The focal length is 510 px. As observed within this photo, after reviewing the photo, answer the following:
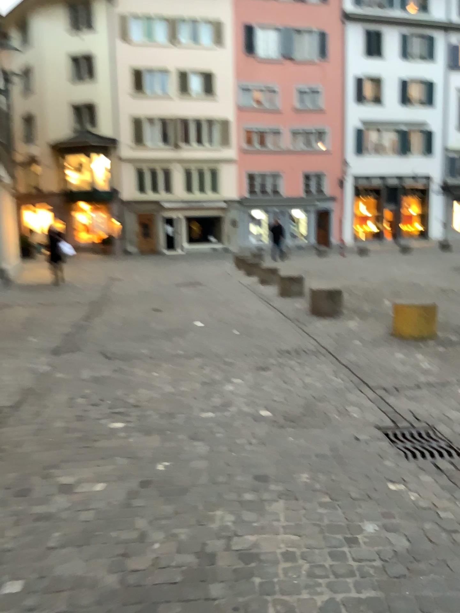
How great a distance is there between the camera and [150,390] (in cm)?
415

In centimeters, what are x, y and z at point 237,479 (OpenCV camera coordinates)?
(4, 94, 267)

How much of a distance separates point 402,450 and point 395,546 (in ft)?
3.26

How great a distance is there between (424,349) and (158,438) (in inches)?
116

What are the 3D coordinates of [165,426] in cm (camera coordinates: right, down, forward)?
(-43, 85, 342)

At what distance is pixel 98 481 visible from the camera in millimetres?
2719

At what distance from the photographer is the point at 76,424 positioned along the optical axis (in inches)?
139

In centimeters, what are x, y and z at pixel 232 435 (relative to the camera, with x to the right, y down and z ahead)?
(2, 86, 324)

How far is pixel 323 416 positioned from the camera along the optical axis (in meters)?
3.56

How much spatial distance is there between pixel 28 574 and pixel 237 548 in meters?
0.82

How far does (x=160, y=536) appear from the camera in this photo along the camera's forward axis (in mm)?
2193

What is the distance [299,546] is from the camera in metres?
2.10

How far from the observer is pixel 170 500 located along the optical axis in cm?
249

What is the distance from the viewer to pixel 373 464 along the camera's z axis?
283 cm

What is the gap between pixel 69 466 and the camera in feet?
9.54

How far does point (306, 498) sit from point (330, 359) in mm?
2479
